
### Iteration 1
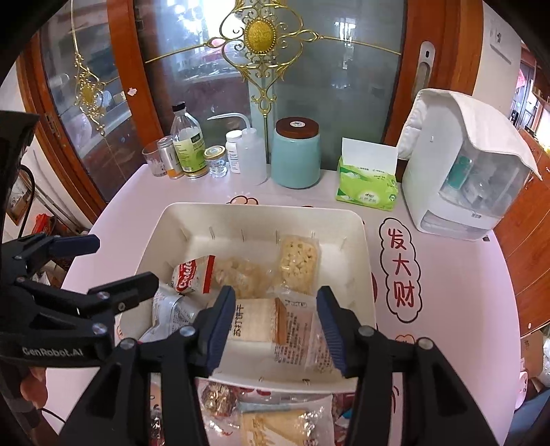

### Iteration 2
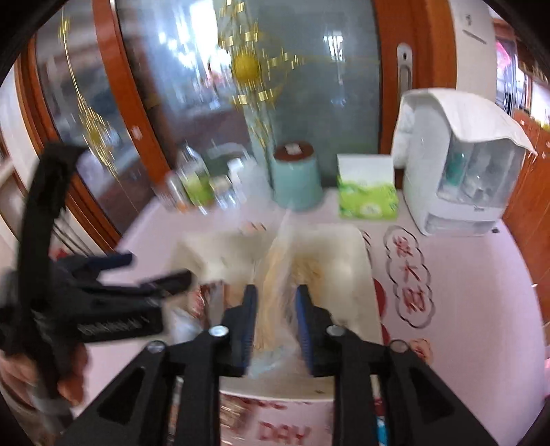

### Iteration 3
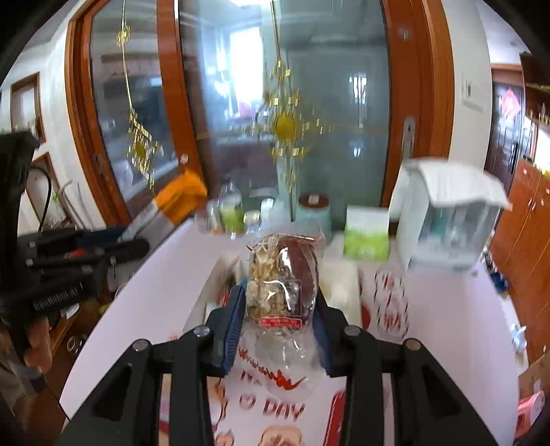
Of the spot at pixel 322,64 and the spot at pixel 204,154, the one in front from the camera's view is the spot at pixel 322,64.
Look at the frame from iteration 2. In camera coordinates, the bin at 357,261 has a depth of 12.0 in.
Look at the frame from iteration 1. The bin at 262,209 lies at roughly 12.3 in from the camera.
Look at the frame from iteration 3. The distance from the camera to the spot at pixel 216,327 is 3.3 in.
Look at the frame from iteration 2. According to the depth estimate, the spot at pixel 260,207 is 19.9 in from the camera.
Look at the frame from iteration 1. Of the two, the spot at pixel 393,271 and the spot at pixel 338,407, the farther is the spot at pixel 393,271.
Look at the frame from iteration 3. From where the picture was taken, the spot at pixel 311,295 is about 4.1 in away.
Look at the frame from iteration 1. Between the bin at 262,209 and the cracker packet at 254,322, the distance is 6.4 in.
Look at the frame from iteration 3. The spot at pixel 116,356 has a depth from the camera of 13.4 in.
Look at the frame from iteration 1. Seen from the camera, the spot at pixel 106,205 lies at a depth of 35.5 in.
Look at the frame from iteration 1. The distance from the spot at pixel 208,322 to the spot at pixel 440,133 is 16.3 in.
